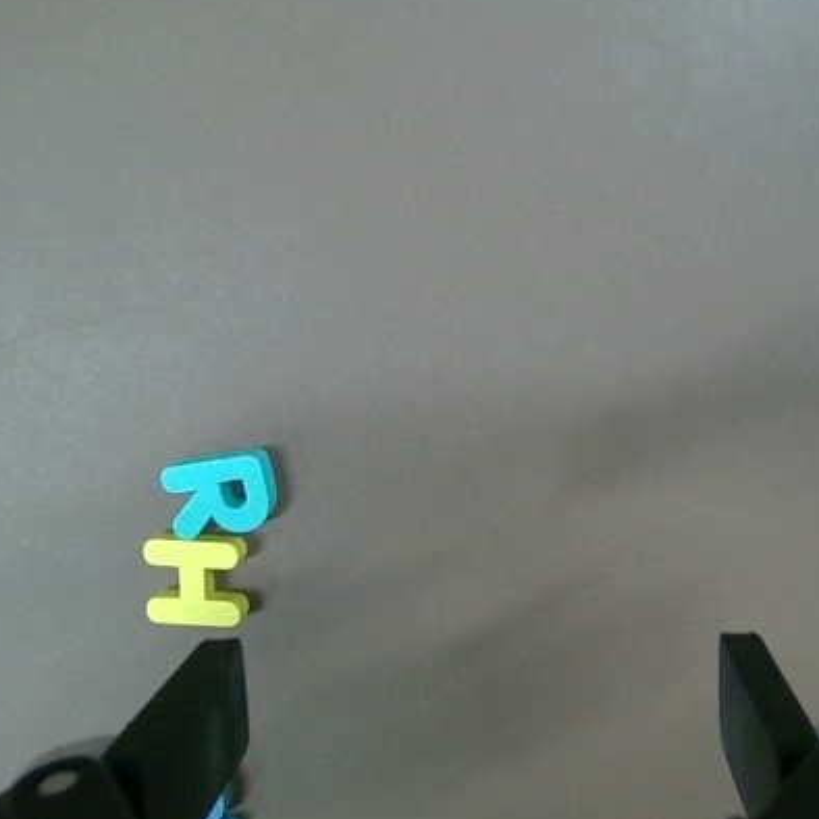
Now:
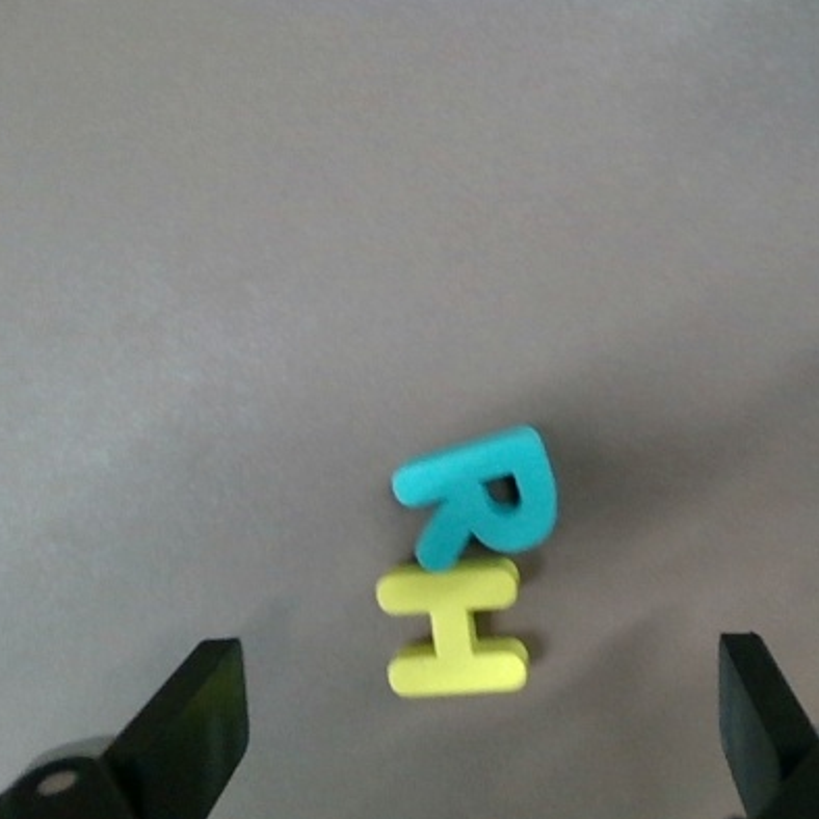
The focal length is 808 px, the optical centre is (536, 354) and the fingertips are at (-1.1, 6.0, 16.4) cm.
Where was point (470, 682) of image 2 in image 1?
[202, 618]
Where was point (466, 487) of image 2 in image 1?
[210, 485]
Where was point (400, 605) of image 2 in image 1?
[159, 561]
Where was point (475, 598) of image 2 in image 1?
[210, 561]
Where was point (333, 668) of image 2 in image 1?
[111, 599]
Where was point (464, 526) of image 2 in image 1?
[206, 511]
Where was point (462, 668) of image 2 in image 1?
[197, 608]
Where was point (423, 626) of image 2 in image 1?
[173, 577]
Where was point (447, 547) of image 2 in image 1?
[194, 524]
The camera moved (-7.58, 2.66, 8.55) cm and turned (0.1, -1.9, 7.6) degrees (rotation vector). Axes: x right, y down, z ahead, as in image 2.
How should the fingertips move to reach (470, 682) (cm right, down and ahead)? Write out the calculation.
Same point in image 1: (202, 618)
Lens distortion: small
Corrected for the turn = (202, 618) rotated by (-0.1, 1.9, -7.6) degrees = (270, 656)
Parallax in x = 270 − 470 = -200 px
Pixels from centre = 270 − 536 = -266 px
Depth = (focal length × move right − pixels from centre × move ahead) ÷ parallax = (808 × (-7.58) − (-266) × 8.55) ÷ (-200) = (-6124.64 − (-2274.3)) ÷ (-200) = -3850.34 ÷ (-200) = 19.3 cm
Right of the camera = (x − centre x) × depth ÷ focal length = (470 − 536) × 19.3 ÷ 808 = -1.6 cm
Down from the camera = (y − centre y) × depth ÷ focal length = (682 − 354) × 19.3 ÷ 808 = 7.8 cm
From the fingertips = (right, down, depth) − fingertips = (-1.6, 7.8, 19.3) − (-1.1, 6.0, 16.4) = (-0.5, 1.8, 2.9) cm
If I closed now, would that point be between the fingertips? no
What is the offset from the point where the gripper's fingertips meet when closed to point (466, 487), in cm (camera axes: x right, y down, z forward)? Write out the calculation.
Same point in image 1: (210, 485)
Lens distortion: small
Corrected for the turn = (210, 485) rotated by (-0.1, 1.9, -7.6) degrees = (260, 525)
Parallax in x = 260 − 466 = -206 px
Pixels from centre = 260 − 536 = -276 px
Depth = (focal length × move right − pixels from centre × move ahead) ÷ parallax = (808 × (-7.58) − (-276) × 8.55) ÷ (-206) = (-6124.64 − (-2359.8)) ÷ (-206) = -3764.84 ÷ (-206) = 18.3 cm
Right of the camera = (x − centre x) × depth ÷ focal length = (466 − 536) × 18.3 ÷ 808 = -1.6 cm
Down from the camera = (y − centre y) × depth ÷ focal length = (487 − 354) × 18.3 ÷ 808 = 3.0 cm
From the fingertips = (right, down, depth) − fingertips = (-1.6, 3.0, 18.3) − (-1.1, 6.0, 16.4) = (-0.5, -3.0, 1.9) cm
If I closed now, would that point be between the fingertips? no
